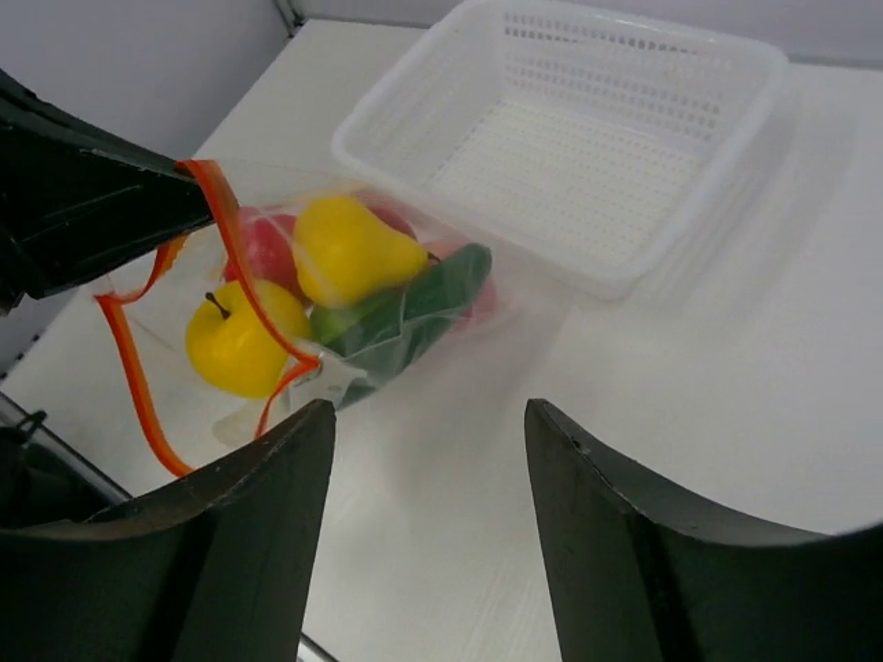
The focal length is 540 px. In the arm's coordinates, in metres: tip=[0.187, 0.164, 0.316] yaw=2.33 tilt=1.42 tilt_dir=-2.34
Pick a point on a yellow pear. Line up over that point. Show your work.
Yellow pear: at (351, 255)
Going straight down, the gripper lands at: (533, 565)
Gap right in the picture: about -0.077 m
Gap up in the picture: about 0.149 m
Picture right, in the arm's axes = (cos(yaw), sin(yaw)) = (cos(2.33), sin(2.33)) = (-0.688, 0.725)
Picture up, in the arm's axes = (-sin(yaw), cos(yaw)) = (-0.725, -0.688)
Move = gap right * picture right + gap up * picture up = -0.077 * (-0.688, 0.725) + 0.149 * (-0.725, -0.688) = (-0.055, -0.158) m
New position = tip + move = (0.187, 0.164) + (-0.055, -0.158) = (0.132, 0.006) m
Distance to move = sqrt((-0.055)^2 + (-0.158)^2) = 0.167 m
Lined up to begin with (within 0.02 m)? 0.167 >= 0.02, so no
